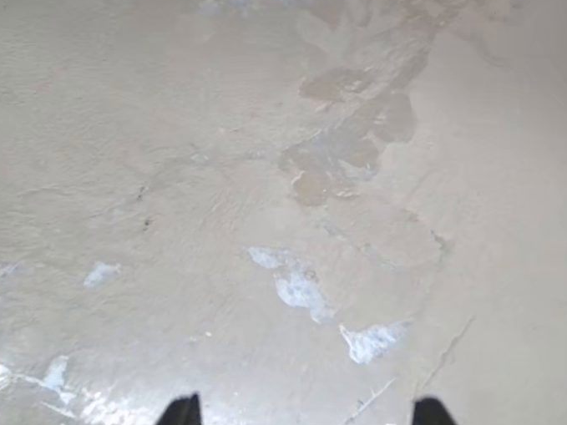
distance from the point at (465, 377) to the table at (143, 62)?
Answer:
about 7.0 inches
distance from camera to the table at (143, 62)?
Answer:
about 7.9 inches
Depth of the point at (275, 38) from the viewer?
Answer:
about 8.1 inches
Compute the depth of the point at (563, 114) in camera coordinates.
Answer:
about 9.1 inches
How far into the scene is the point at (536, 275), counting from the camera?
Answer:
about 9.5 inches
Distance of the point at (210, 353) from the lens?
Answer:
about 8.8 inches
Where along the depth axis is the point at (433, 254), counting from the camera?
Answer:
about 9.2 inches
